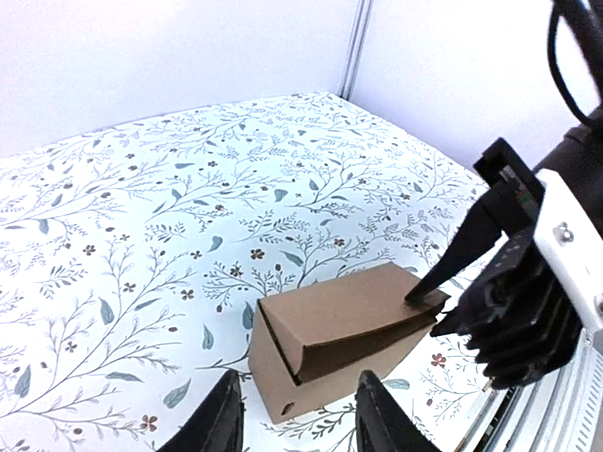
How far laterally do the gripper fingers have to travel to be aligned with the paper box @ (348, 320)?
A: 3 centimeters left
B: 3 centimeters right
B
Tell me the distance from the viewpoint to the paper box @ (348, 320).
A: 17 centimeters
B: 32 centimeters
A
